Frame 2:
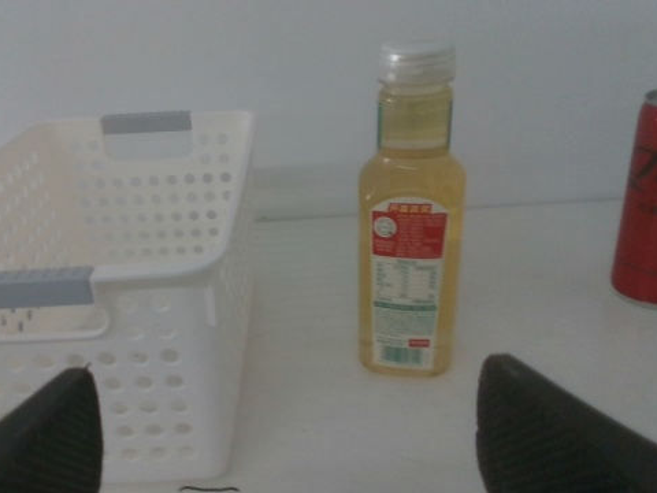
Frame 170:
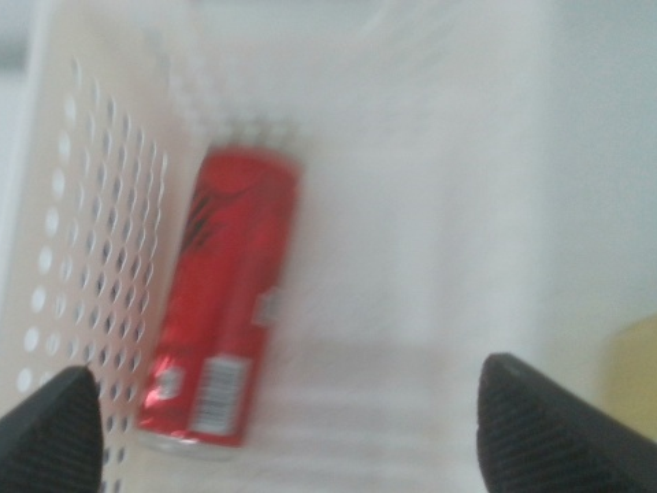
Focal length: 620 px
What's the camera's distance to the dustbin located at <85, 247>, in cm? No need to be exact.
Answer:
Approximately 26 cm.
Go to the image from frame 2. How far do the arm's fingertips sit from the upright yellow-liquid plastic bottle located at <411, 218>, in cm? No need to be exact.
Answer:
Approximately 24 cm.
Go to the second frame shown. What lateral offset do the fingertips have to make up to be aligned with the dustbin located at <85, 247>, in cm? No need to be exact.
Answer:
Left: 8 cm.
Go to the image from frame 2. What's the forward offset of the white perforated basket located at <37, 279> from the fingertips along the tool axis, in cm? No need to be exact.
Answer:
Approximately 13 cm.
